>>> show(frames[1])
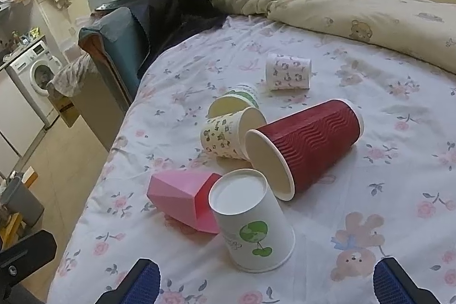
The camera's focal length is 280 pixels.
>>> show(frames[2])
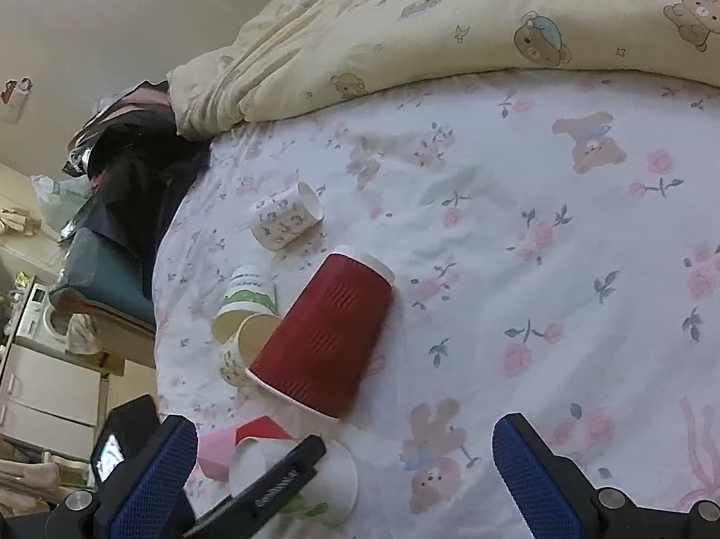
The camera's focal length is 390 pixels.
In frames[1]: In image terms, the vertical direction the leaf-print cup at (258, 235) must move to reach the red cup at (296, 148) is up.
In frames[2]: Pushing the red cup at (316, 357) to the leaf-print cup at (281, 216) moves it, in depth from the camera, farther
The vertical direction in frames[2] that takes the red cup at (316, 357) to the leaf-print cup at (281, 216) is up.
